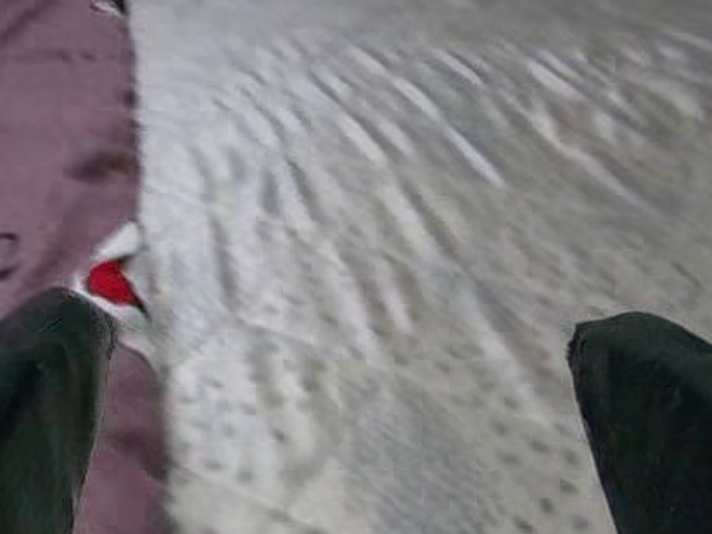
the spot at pixel x=327, y=353 or the spot at pixel x=261, y=89 farther away: The spot at pixel x=261, y=89
the spot at pixel x=230, y=87 range from camera: 69.7 centimetres
measured distance the spot at pixel x=303, y=125 to the spot at pixel x=565, y=253: 26.7 centimetres
closer: the spot at pixel x=303, y=125 or the spot at pixel x=156, y=320: The spot at pixel x=156, y=320
the spot at pixel x=565, y=253 range from camera: 44.9 centimetres
the spot at pixel x=161, y=282 depth from viewpoint: 42.2 centimetres
